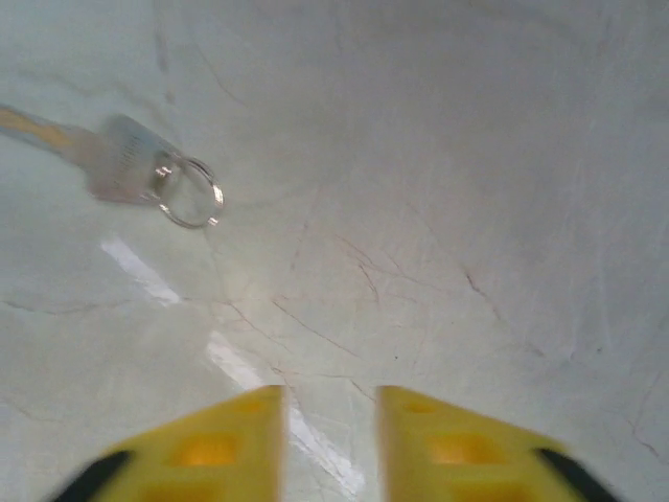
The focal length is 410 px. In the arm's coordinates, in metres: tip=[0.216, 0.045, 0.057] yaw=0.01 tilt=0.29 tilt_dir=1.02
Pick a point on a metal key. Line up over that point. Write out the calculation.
Metal key: pixel (131, 166)
Where the gripper would land: (309, 331)
Error right in the image ≈ -0.050 m
Error up in the image ≈ 0.054 m
Image right, in the arm's axes = (cos(yaw), sin(yaw)) = (cos(0.01), sin(0.01)) = (1.000, 0.010)
Image up, in the arm's axes = (-sin(yaw), cos(yaw)) = (-0.010, 1.000)
Move = error right × image right + error up × image up = -0.050 × (1.000, 0.010) + 0.054 × (-0.010, 1.000) = (-0.051, 0.053) m
Target = tip + move = (0.216, 0.045) + (-0.051, 0.053) = (0.165, 0.098) m
Length of the move = √((-0.051)² + 0.053²) = 0.074 m
Lined up before the move (within 0.02 m)? 0.074 ≥ 0.02, so no
